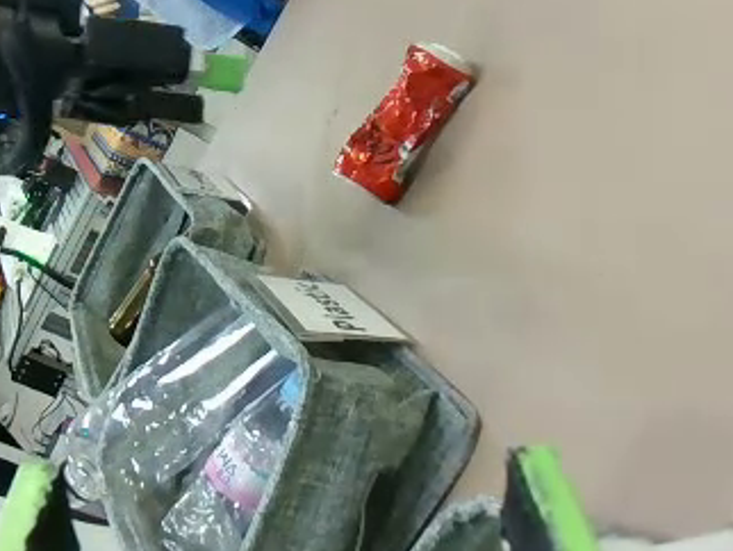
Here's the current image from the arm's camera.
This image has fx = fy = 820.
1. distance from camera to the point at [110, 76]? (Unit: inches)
18.3 in.
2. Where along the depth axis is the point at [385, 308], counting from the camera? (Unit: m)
0.581 m.
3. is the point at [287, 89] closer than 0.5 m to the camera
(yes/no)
No.
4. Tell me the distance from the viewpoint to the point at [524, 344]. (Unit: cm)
45.6 cm.
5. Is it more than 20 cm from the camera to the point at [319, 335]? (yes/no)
Yes.
